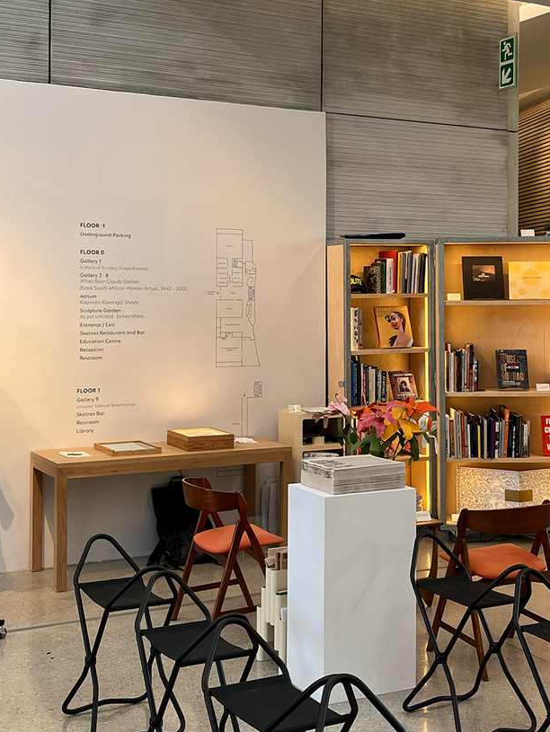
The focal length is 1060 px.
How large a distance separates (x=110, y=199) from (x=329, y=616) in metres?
3.46

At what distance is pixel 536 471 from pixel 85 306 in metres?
3.35

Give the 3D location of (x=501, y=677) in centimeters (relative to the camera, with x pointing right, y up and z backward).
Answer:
(101, -138, -477)

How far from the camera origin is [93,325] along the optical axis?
22.3 feet

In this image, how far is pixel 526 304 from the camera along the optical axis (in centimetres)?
760

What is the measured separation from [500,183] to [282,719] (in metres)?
6.21

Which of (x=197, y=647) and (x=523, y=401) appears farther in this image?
(x=523, y=401)

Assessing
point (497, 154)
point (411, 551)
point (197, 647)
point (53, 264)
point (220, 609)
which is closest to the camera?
point (197, 647)

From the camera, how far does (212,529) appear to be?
5.84 meters

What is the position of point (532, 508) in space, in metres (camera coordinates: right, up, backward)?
(1.17, -0.65, -4.81)

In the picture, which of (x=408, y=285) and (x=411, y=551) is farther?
(x=408, y=285)

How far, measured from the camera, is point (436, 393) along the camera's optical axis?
24.1 feet

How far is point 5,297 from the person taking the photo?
6.51 m

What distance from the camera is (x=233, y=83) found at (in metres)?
7.24

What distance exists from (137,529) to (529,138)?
8.60m

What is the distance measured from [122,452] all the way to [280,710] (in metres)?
3.41

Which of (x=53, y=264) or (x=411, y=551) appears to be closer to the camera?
(x=411, y=551)

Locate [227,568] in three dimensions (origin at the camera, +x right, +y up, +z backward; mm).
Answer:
(-219, -954, -5100)

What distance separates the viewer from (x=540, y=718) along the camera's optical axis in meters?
4.26

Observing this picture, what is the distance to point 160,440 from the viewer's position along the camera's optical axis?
708cm

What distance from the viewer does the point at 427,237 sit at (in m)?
8.03

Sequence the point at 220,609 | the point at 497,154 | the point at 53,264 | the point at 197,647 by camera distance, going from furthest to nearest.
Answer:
the point at 497,154 > the point at 53,264 > the point at 220,609 > the point at 197,647

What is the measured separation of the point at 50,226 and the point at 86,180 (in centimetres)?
38
